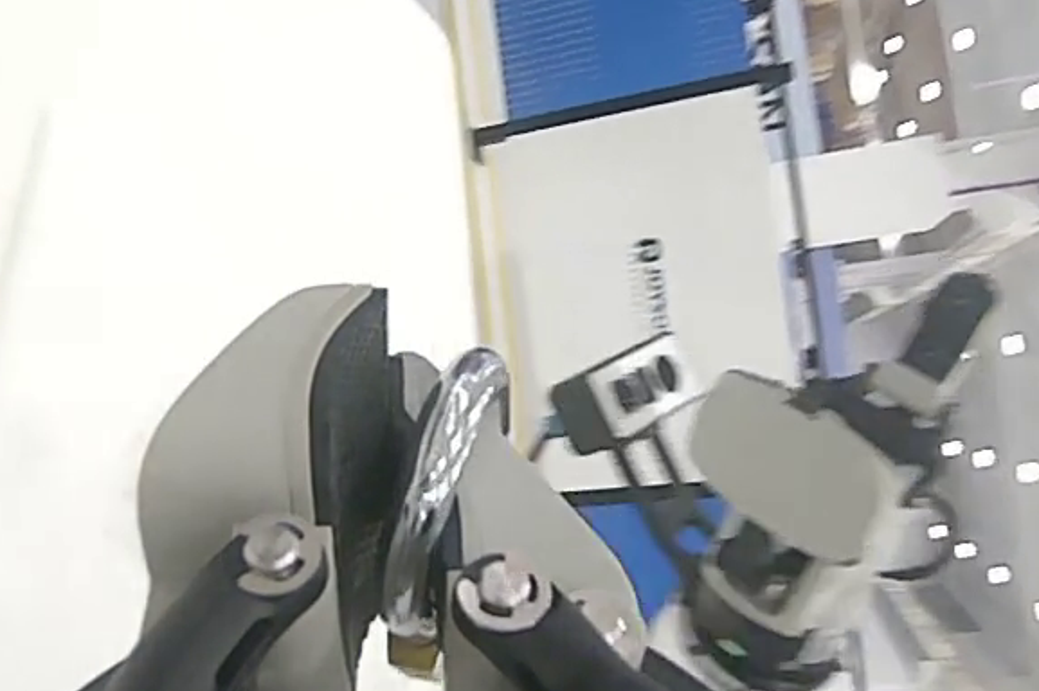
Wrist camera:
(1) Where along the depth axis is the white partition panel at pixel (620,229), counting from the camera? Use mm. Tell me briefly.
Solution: About 3168 millimeters from the camera.
